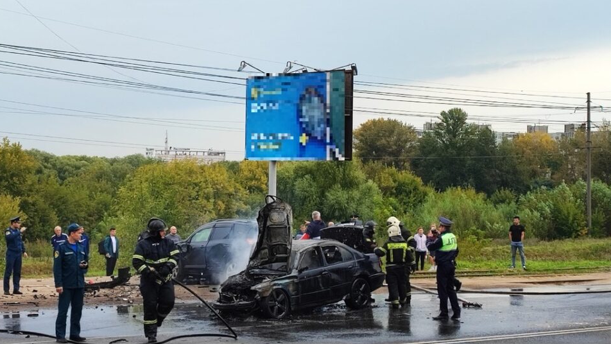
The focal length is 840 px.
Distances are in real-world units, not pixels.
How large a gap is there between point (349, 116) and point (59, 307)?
10.8 m

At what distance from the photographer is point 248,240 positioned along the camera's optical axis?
68.0 feet

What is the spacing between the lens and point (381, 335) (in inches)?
509

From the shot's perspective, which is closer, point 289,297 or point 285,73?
point 289,297

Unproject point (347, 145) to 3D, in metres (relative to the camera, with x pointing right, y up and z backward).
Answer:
(1.06, 0.67, -21.13)

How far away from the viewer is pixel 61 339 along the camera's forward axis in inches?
464

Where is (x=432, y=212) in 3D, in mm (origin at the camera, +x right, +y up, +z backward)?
(8480, -2669, -55784)

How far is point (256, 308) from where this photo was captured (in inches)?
583

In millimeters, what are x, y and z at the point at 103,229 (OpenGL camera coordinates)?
(-18803, -5333, -77464)

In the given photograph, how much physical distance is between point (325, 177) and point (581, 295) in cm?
4509

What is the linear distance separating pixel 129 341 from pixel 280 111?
9989mm

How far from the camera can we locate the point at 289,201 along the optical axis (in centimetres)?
6483

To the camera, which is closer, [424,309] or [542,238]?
[424,309]

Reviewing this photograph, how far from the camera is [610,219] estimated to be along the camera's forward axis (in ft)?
191

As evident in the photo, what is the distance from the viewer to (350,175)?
6593 cm

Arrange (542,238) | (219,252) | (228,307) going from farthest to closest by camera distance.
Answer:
(542,238) → (219,252) → (228,307)

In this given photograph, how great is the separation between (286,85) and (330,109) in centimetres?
130

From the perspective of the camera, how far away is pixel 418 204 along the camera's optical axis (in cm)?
7797

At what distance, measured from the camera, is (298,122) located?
21.0 m

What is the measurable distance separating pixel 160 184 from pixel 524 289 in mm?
41656

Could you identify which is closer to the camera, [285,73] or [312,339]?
[312,339]

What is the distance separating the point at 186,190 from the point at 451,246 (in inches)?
2131

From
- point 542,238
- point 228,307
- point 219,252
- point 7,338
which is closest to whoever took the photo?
point 7,338
